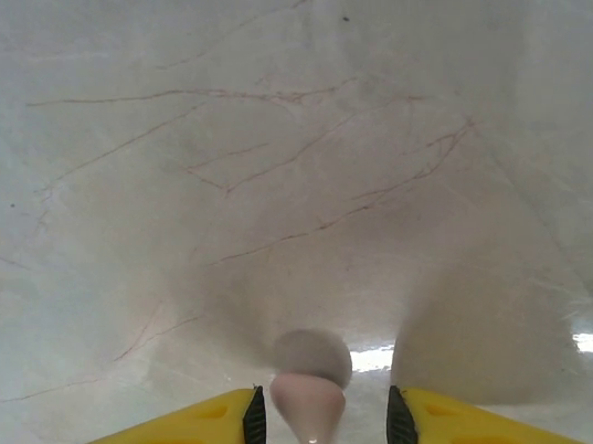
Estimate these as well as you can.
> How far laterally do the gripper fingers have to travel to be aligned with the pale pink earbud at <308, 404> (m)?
Taken left-right from the claw, the pale pink earbud at <308, 404> is located 0.004 metres left.
